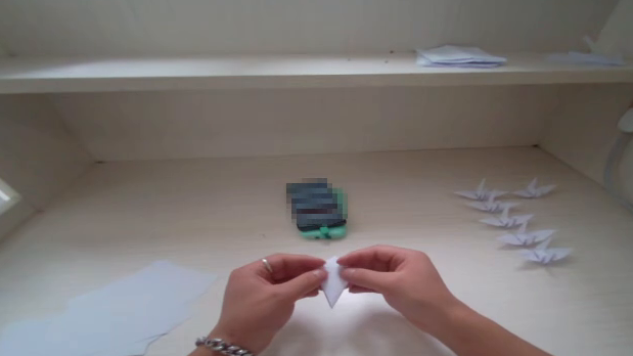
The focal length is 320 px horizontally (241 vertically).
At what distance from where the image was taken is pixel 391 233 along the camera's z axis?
0.45 metres

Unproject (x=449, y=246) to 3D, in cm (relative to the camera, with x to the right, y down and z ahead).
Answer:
(18.5, 12.4, 41.7)

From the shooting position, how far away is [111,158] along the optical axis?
74.5 centimetres

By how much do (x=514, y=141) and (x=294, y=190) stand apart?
0.57 m

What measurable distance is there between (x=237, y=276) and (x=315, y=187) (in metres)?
0.30

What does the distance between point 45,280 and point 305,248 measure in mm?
311

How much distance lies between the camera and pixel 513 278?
0.35 metres

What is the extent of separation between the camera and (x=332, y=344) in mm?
289

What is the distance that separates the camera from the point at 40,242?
0.49 meters

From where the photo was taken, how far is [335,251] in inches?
16.63

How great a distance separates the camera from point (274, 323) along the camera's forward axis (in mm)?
248

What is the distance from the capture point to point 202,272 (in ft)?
1.32

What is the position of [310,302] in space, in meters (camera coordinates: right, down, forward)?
(-0.008, 0.191, 0.347)

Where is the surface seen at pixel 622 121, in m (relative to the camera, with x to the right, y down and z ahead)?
(0.487, -0.121, 0.499)

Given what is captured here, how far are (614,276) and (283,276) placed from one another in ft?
1.31

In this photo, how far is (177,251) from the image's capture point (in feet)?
1.50
